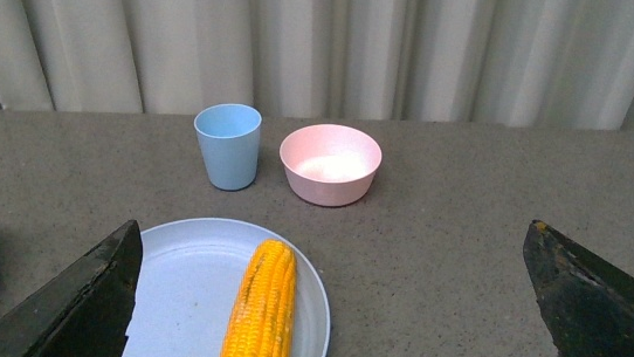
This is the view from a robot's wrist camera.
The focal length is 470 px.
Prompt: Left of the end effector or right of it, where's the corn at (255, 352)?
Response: Left

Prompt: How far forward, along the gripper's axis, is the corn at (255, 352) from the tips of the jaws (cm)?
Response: Roughly 12.5 centimeters

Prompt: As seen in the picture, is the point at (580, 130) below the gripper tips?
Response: No

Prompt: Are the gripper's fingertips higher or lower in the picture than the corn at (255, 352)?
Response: Higher

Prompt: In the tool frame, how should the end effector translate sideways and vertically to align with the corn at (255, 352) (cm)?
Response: 2.9 centimeters to the left / 22.8 centimeters down

